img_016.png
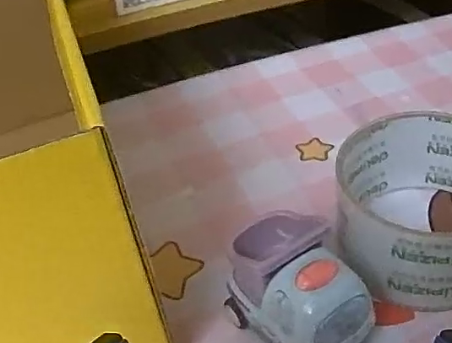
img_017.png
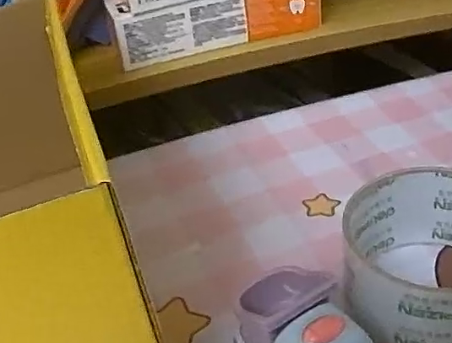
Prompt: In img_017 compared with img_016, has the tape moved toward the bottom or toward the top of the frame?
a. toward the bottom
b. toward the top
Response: a

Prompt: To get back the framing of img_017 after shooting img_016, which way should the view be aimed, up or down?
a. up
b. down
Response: a

